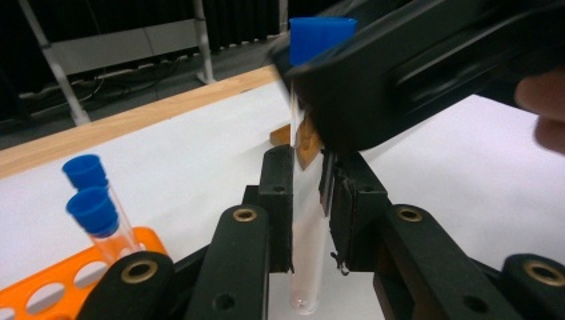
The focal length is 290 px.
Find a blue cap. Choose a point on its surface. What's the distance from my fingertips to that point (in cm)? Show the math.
Where the fingertips would meet: at (307, 179), depth ≈ 11.4 cm
Blue cap: at (91, 208), depth ≈ 12.1 cm
Forward = object depth − fingertip depth = 12.1 − 11.4 = 0.7 cm
Right of the fingertips ≈ -9.0 cm
Down from the fingertips ≈ 1.3 cm
Distance = √(forward² + right² + down²) = √(0.7² + (-9.0)² + 1.3²) = 9.1 cm
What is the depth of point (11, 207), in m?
0.268
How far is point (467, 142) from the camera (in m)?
0.362
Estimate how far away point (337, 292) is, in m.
0.212
